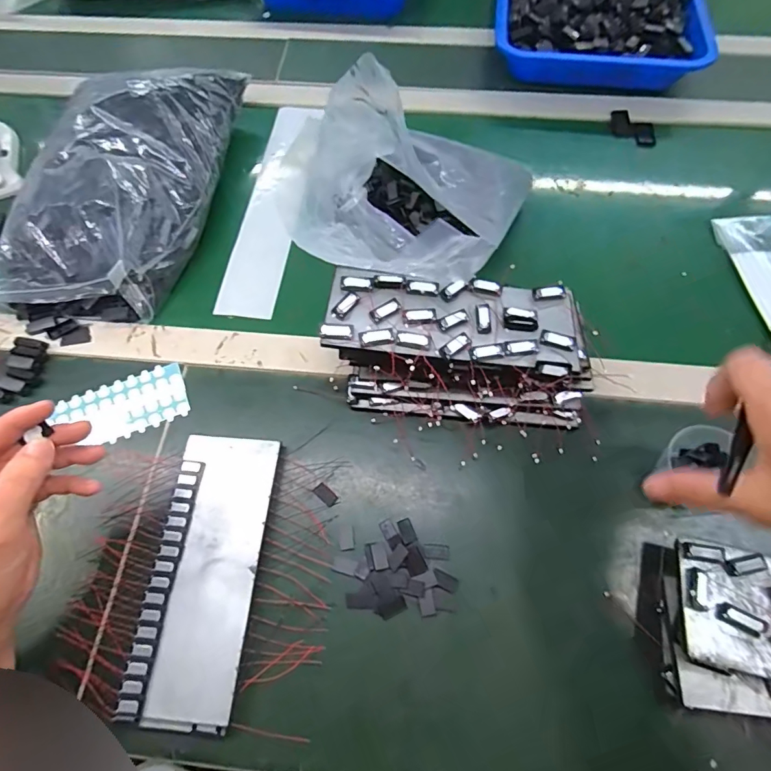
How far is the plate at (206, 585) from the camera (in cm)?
35.2
